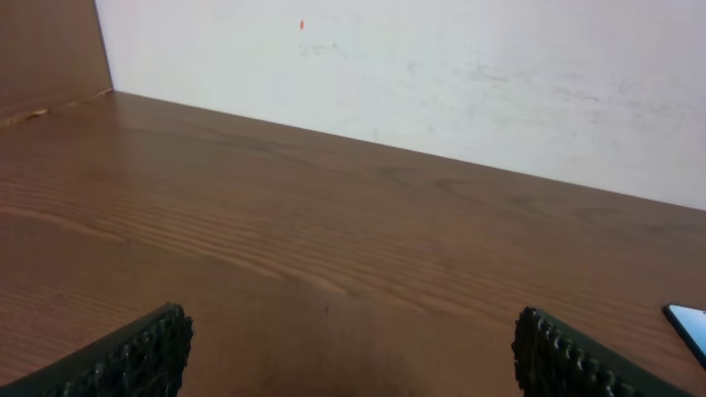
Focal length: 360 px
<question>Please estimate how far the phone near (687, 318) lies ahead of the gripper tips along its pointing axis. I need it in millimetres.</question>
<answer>191mm in the pointing direction.</answer>
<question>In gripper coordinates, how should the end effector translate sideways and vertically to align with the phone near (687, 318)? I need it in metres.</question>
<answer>Go 0.325m to the right and 0.186m down.</answer>
